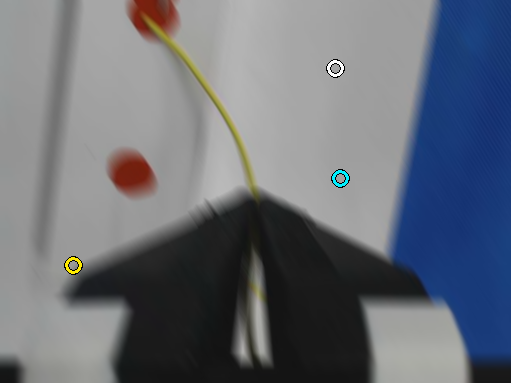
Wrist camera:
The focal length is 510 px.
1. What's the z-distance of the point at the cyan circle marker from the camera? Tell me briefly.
Roughly 0.225 m from the viewpoint.
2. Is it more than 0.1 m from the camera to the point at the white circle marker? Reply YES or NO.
YES.
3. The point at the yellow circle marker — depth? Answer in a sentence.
I'd say 0.204 m.
